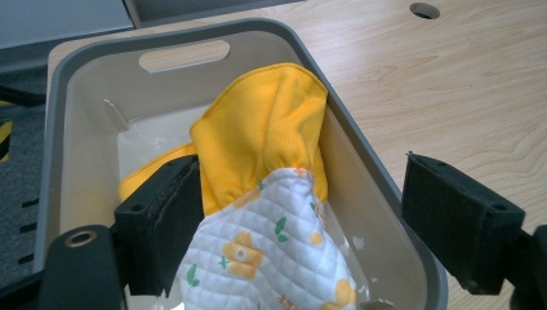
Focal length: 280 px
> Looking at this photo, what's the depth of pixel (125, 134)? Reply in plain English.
Estimated at 28.1 centimeters.
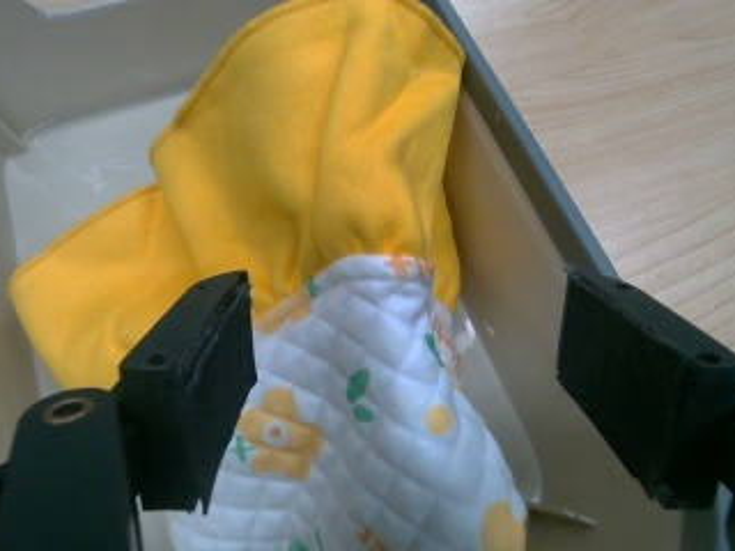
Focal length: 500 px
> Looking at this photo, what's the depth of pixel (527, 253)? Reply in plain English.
Estimated at 15.7 centimeters.
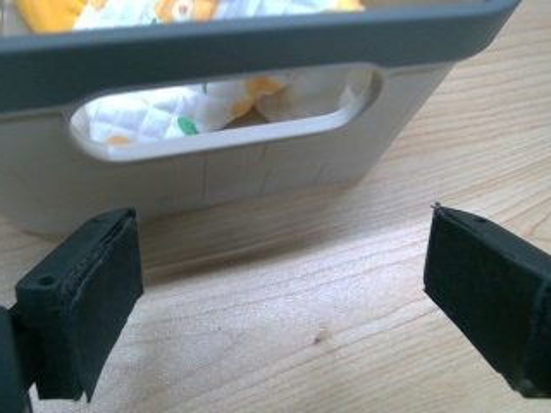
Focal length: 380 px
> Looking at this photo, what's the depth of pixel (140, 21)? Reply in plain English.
Estimated at 15.1 centimeters.
